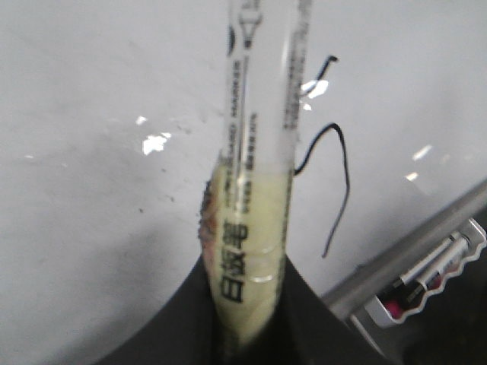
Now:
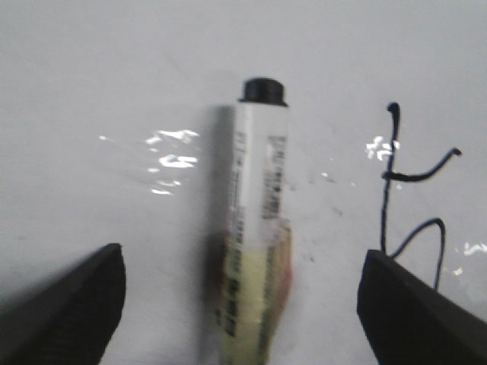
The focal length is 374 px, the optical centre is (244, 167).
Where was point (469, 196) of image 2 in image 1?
[356, 99]
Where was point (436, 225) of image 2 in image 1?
[333, 132]
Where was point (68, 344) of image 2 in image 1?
on the gripper
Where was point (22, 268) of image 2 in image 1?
out of view
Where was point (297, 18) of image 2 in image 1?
out of view
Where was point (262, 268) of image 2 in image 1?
moved
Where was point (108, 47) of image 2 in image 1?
out of view
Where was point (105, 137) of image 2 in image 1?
out of view
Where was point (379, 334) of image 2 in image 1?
on the gripper
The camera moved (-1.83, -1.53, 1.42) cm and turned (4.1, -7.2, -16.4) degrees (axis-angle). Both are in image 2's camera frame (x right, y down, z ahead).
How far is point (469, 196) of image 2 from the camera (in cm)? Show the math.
Match in image 1: (356, 99)
Lens distortion: small
Corrected for the turn = (356, 99) rotated by (-4.1, 7.2, 16.4) degrees = (420, 166)
Shift in x = 420 - 469 = -49 px
Pixels from centre = 420 - 244 = 176 px
Depth = (focal length * move right - pixels from centre * move ahead) / shift = (374 * (-1.83) - 176 * 1.42) / (-49) = (-684.42 - 249.92) / (-49) = -934.34 / (-49) = 19.1 cm
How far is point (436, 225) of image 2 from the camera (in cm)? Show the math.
Match in image 1: (333, 132)
Lens distortion: small
Corrected for the turn = (333, 132) rotated by (-4.1, 7.2, 16.4) degrees = (386, 192)
Shift in x = 386 - 436 = -50 px
Pixels from centre = 386 - 244 = 142 px
Depth = (focal length * move right - pixels from centre * move ahead) / shift = (374 * (-1.83) - 142 * 1.42) / (-50) = (-684.42 - 201.64) / (-50) = -886.06 / (-50) = 17.7 cm
